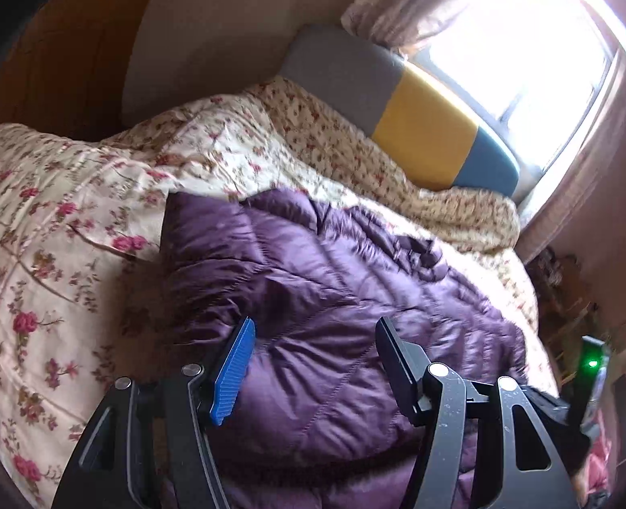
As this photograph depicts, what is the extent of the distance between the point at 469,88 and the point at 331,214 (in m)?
1.273

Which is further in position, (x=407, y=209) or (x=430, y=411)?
(x=407, y=209)

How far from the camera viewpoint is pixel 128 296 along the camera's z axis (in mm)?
149

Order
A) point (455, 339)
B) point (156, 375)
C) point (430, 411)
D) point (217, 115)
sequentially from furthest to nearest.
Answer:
point (217, 115)
point (455, 339)
point (156, 375)
point (430, 411)

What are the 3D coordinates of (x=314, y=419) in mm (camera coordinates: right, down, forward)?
(0, 84, 107)

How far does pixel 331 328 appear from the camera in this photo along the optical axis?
0.145 m

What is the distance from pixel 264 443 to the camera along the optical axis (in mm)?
93

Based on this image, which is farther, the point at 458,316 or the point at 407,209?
the point at 407,209

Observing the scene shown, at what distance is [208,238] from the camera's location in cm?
15.3

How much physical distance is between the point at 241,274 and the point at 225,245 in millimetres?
26

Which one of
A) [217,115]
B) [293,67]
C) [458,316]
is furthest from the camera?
[293,67]

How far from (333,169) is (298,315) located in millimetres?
725

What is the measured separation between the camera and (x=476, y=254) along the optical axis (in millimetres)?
871

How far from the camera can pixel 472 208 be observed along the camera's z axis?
880mm

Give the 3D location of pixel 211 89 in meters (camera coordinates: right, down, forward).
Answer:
(-0.482, -0.789, 0.924)

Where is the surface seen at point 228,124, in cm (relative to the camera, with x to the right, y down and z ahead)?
(-17.4, -26.9, 44.3)

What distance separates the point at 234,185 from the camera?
361 millimetres

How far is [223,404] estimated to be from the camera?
0.068 m

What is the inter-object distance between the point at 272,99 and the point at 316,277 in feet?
2.363

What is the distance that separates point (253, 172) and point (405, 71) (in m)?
0.696

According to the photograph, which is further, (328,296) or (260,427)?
(328,296)

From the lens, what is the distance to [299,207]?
238mm

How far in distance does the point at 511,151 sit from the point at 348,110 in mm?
1055
